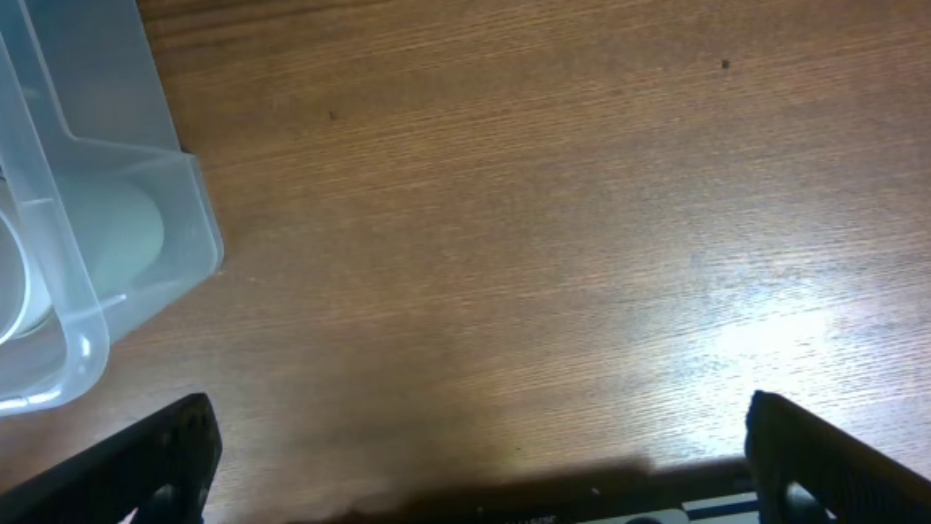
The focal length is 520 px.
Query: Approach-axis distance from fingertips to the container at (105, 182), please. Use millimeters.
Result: Around 186 millimeters forward.
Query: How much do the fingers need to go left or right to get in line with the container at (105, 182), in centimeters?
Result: Best guess: 19.3 centimeters left.
